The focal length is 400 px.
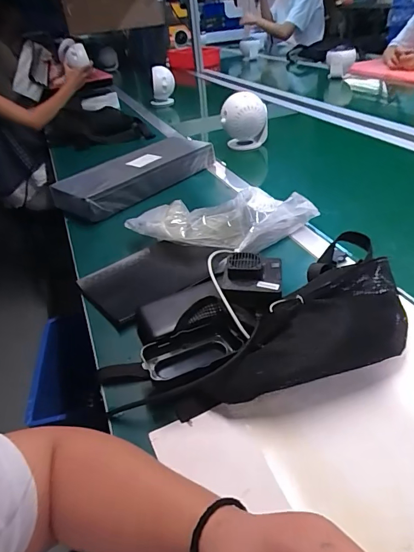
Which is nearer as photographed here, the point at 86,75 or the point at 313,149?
the point at 313,149

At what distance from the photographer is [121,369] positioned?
1.491ft

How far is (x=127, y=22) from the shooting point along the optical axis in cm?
230.4

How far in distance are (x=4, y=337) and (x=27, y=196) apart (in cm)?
59.0

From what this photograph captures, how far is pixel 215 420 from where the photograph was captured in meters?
0.394

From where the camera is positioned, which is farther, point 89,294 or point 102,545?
point 89,294

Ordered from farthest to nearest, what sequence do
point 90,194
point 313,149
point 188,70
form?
point 188,70 → point 313,149 → point 90,194

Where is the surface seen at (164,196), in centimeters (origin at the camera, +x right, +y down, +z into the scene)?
(-9.3, -17.3, 87.7)

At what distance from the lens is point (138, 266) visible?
2.041 ft

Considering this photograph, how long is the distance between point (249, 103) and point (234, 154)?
141mm

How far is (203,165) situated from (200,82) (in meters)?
1.325

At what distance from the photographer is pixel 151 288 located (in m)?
0.571

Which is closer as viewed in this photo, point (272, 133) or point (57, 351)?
point (272, 133)

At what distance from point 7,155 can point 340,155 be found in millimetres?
1200

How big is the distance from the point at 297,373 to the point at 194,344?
124mm

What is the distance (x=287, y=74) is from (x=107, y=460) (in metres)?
2.432

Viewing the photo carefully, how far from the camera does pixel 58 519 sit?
12.00 inches

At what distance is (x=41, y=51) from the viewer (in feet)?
5.519

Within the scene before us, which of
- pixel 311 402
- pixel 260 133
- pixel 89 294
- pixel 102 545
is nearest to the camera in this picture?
pixel 102 545

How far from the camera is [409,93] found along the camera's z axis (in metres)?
1.795

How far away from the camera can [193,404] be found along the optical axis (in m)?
0.406

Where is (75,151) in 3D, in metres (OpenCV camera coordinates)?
(-0.393, -0.372, 1.201)

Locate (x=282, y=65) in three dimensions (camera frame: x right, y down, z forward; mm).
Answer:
(433, -1198, 2286)
